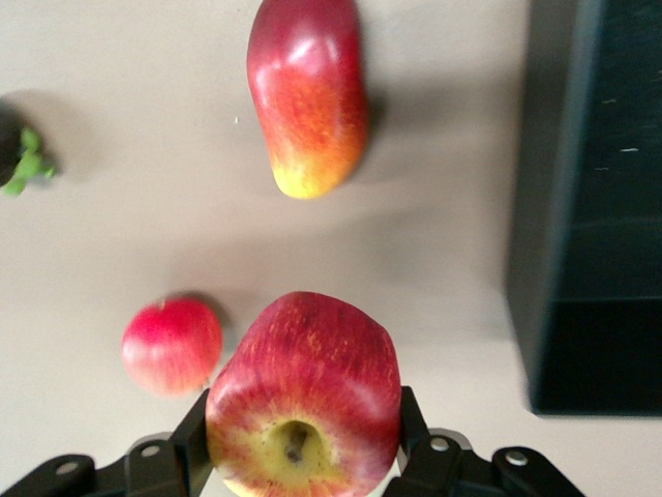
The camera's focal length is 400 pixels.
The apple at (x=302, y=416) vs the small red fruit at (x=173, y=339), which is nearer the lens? apple
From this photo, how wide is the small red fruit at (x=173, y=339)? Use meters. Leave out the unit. 0.076
